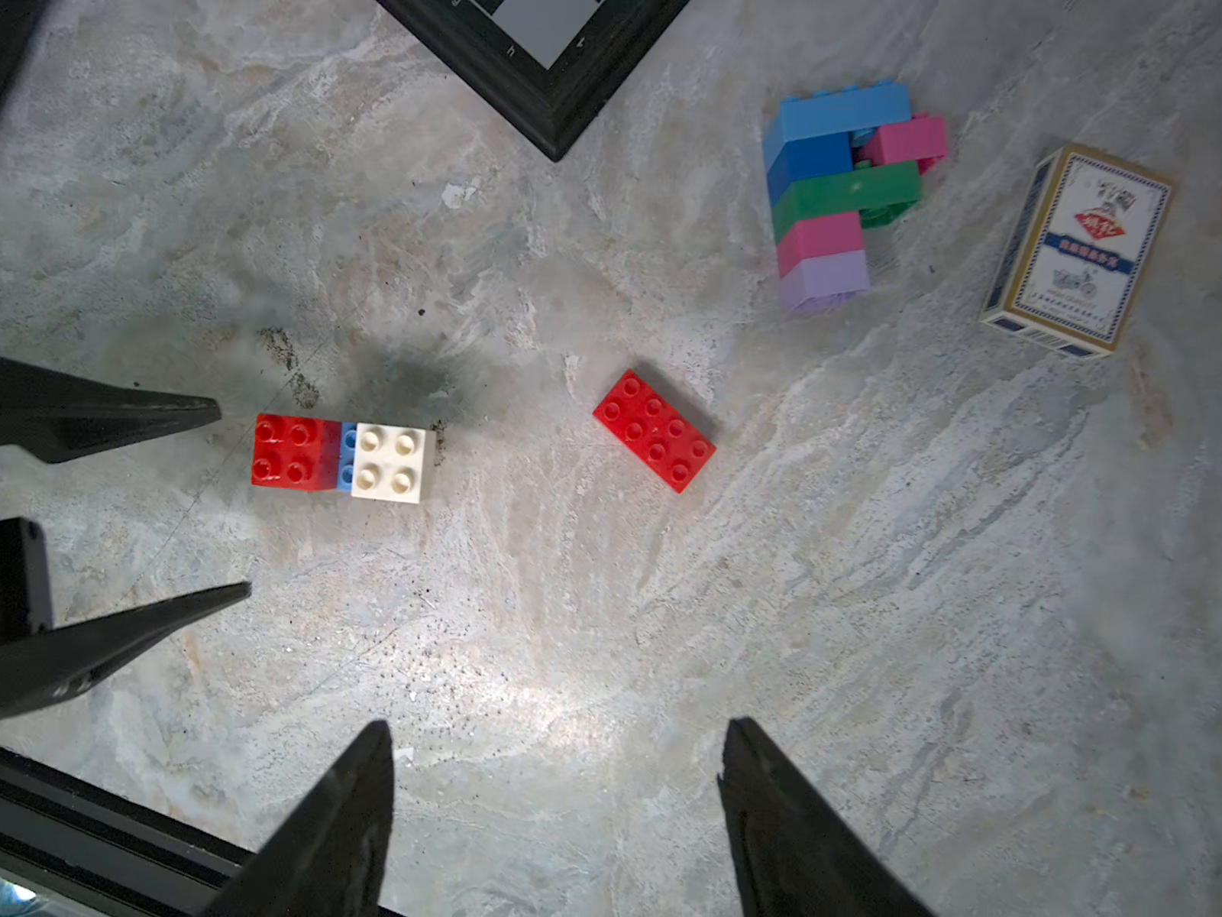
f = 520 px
| approx. length of the loose red oblong brick | 6.3 cm |
| the loose red oblong brick grip opening | 3.2 cm |
| the card box depth (from camera) | 26.6 cm |
| camera range to the loose red oblong brick | 28.0 cm |
